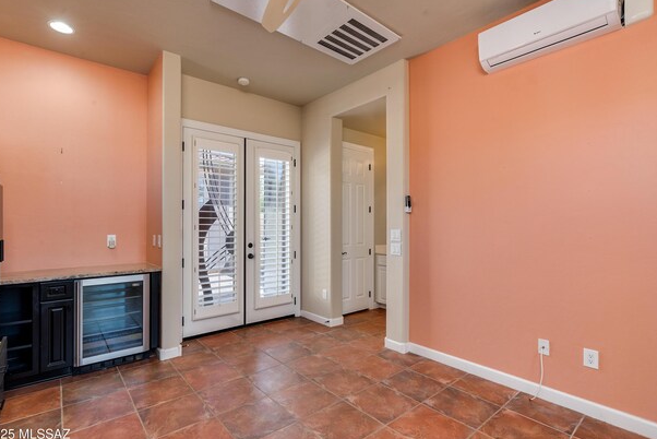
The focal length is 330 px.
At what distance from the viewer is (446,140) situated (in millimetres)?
3145

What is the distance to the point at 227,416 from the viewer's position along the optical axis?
7.40 ft

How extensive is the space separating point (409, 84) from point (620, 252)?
231 centimetres

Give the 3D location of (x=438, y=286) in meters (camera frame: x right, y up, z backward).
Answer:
(1.06, -0.65, -3.19)

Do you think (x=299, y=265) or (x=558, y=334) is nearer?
(x=558, y=334)

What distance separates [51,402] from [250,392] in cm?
145

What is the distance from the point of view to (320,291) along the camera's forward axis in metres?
4.39

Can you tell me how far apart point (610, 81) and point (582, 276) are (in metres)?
1.34

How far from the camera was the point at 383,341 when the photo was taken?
3.71m

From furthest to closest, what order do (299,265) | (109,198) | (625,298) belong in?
1. (299,265)
2. (109,198)
3. (625,298)

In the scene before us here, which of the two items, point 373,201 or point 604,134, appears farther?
point 373,201

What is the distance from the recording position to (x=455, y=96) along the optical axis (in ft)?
10.1

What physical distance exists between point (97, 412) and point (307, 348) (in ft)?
6.03

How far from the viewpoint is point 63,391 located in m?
2.57

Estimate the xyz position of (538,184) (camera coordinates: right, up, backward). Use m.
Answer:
(1.62, 0.27, -2.56)

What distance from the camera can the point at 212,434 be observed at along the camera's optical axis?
2068 millimetres

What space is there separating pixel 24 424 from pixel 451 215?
11.8ft

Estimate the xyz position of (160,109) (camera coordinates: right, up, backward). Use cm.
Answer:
(-169, 111, -332)

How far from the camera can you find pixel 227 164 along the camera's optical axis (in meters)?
3.98

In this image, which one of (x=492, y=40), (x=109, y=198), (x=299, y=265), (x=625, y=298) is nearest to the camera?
(x=625, y=298)

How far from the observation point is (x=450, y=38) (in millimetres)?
3040

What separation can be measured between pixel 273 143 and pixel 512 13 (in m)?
2.89

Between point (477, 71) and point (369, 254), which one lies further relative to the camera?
point (369, 254)
